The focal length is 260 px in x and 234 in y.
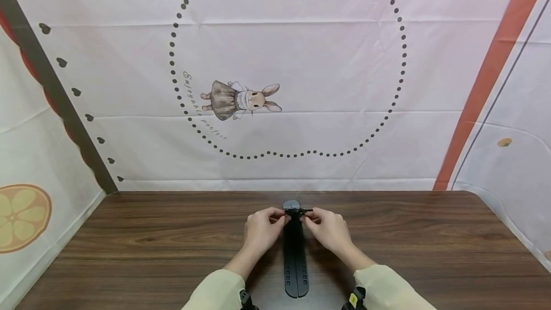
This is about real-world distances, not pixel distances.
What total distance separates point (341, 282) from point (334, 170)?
0.966ft

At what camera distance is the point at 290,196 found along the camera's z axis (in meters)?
0.689

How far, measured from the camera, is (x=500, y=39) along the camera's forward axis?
49.8 cm

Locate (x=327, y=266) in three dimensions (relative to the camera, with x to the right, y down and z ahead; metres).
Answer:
(0.105, 0.245, 0.511)

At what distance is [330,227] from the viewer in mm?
485

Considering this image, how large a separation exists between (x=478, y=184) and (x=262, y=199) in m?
0.565

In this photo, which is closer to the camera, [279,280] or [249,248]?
[249,248]

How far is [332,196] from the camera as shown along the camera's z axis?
700 millimetres

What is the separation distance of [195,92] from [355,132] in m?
0.377

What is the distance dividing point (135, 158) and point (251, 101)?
0.332 m

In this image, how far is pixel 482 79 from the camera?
0.544 m

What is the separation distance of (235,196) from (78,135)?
1.283 feet

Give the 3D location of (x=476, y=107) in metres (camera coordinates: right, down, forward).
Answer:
(0.455, -0.118, 0.574)

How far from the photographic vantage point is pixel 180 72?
1.777 ft

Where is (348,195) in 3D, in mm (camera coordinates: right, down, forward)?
(200, 122, 707)

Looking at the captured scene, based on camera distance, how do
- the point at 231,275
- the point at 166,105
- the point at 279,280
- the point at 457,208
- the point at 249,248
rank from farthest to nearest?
the point at 457,208 → the point at 166,105 → the point at 279,280 → the point at 249,248 → the point at 231,275

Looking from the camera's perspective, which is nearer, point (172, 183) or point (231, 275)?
point (231, 275)

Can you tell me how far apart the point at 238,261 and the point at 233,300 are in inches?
2.49

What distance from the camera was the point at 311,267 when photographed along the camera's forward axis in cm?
51.0

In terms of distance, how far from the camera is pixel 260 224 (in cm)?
49.1

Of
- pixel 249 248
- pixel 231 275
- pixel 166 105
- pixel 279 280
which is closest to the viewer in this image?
pixel 231 275

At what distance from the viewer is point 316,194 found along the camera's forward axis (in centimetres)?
69.6

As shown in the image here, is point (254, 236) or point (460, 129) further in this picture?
point (460, 129)
